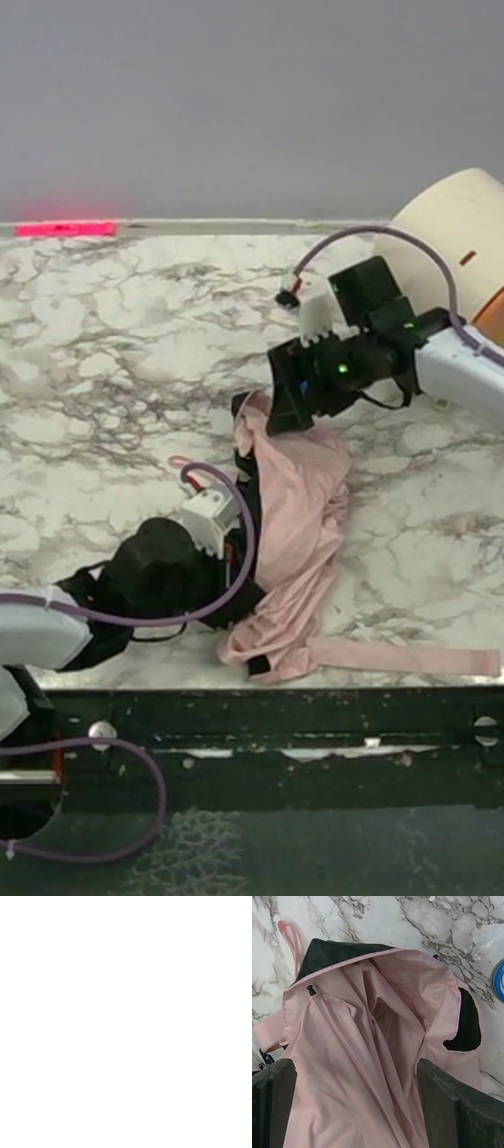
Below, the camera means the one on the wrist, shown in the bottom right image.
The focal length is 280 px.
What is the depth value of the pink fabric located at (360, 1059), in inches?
6.2
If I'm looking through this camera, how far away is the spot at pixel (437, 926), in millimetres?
203
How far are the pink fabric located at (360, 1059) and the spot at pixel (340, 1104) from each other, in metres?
0.035
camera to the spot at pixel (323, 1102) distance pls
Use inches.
6.7
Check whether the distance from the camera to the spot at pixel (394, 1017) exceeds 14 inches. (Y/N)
N
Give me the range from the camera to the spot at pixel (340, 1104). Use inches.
6.7
